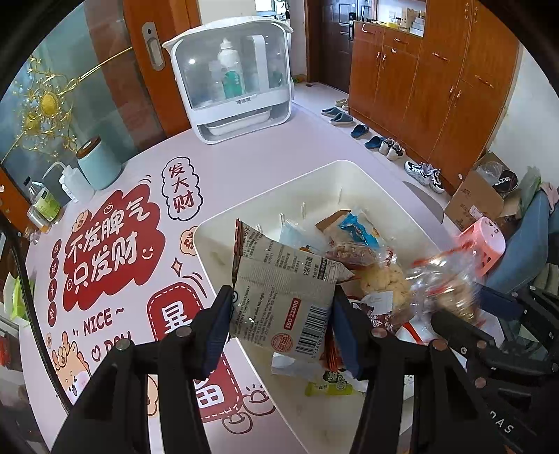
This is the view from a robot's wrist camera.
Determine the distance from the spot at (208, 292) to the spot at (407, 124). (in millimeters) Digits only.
1845

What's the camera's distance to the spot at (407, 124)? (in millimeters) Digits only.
1339

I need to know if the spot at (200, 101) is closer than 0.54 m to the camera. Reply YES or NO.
YES

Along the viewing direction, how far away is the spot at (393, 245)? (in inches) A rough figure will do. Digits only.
11

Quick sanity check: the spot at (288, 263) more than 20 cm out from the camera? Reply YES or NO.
NO

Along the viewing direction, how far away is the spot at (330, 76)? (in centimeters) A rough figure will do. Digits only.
230

